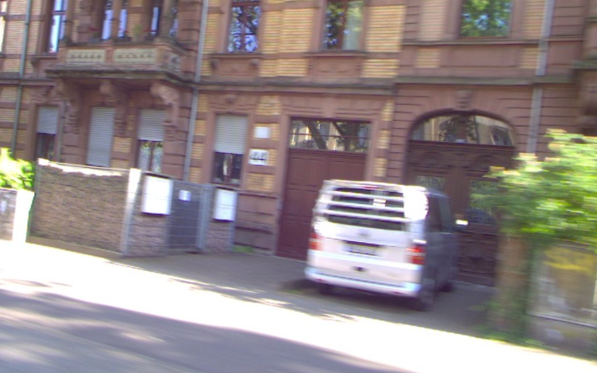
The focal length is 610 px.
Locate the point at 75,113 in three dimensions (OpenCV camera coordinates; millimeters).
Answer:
(-7088, -2243, 18788)

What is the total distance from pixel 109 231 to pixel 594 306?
8.28 m

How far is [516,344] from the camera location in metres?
8.24

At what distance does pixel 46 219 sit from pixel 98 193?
1491mm

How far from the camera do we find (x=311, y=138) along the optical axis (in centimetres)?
1872

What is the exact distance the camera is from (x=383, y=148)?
1560cm

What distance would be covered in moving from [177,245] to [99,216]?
9.92 ft

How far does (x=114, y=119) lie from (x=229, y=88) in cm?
384

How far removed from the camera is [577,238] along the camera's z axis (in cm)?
810

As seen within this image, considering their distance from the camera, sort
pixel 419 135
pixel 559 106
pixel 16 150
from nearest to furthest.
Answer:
1. pixel 559 106
2. pixel 419 135
3. pixel 16 150

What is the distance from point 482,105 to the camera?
48.9 feet

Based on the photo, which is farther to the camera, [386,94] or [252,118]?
[252,118]

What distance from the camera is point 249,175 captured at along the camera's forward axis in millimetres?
16993

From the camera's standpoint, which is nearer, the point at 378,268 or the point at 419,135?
the point at 378,268

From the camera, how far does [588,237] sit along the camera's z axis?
8090 millimetres

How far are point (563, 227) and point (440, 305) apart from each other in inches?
134

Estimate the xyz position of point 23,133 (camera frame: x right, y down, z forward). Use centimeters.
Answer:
(-954, -180, 2028)

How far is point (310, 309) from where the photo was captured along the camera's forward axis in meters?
8.75

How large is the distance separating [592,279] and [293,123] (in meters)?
10.4

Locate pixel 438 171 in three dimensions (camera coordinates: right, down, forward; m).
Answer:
(3.38, -0.36, 15.48)

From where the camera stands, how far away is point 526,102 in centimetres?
1456

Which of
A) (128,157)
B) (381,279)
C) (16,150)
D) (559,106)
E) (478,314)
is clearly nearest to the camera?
(381,279)

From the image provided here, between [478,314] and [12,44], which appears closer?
[478,314]
